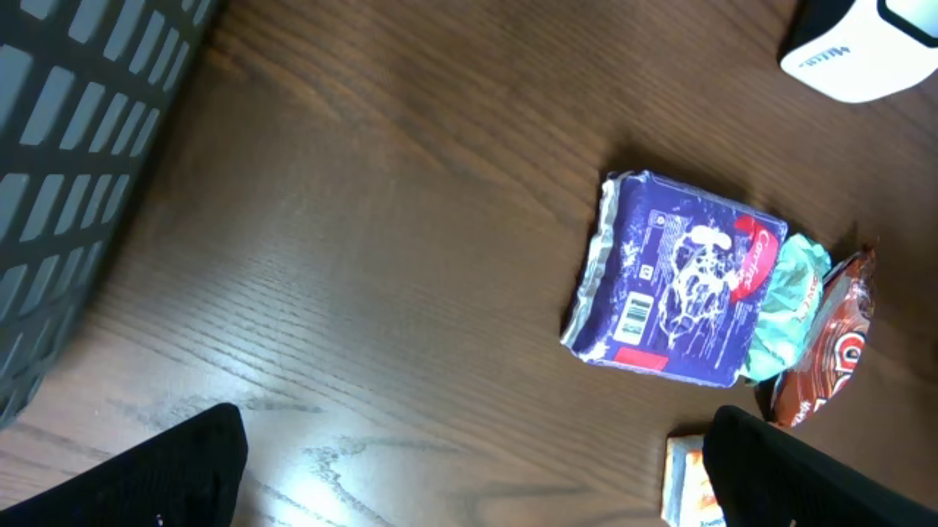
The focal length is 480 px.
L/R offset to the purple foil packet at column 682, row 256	Right: 13.3 cm
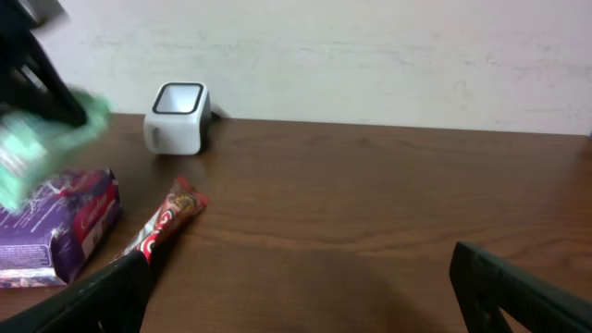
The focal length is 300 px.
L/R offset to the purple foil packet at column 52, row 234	Left: 20.9 cm
